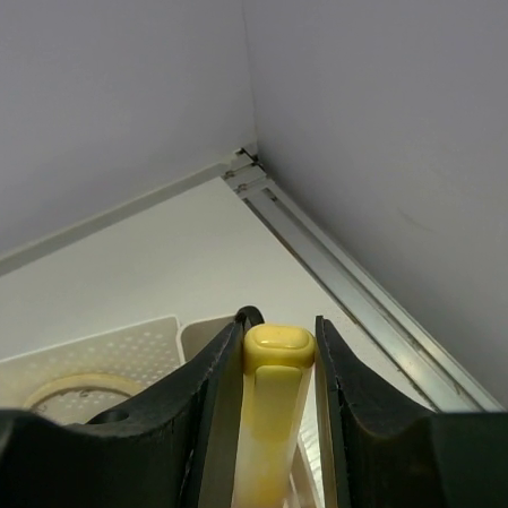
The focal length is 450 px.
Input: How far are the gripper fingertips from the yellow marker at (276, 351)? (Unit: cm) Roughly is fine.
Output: Roughly 1 cm
